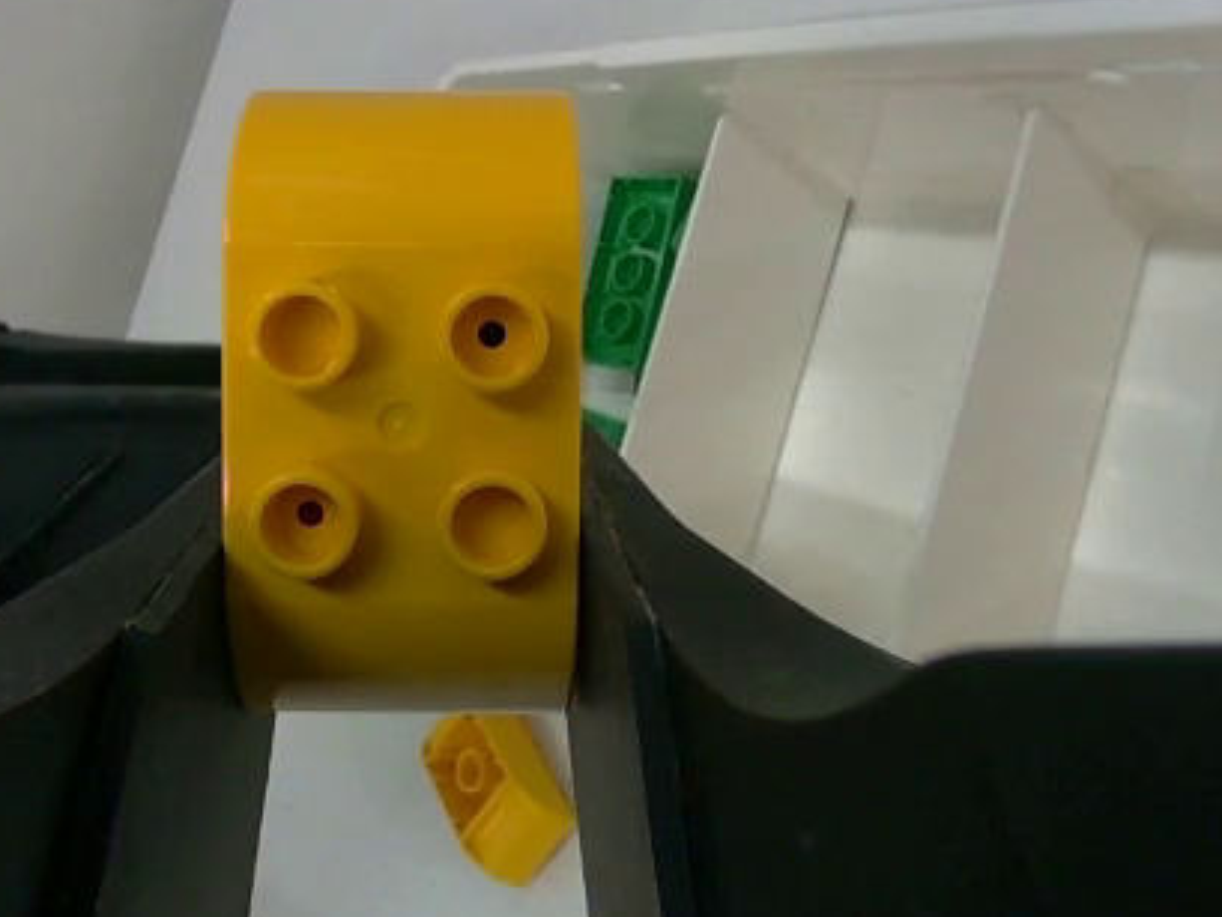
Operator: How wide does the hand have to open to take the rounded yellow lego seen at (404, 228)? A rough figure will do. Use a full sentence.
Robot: Side to side, the width of the rounded yellow lego seen at (404, 228) is about 3 cm.
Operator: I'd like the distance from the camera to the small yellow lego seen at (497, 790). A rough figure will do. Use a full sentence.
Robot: From the viewpoint of this photo, the small yellow lego seen at (497, 790) is 36 cm away.
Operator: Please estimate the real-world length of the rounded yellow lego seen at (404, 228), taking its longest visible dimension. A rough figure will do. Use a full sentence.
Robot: The true length of the rounded yellow lego seen at (404, 228), not its pixel size, is 6 cm.
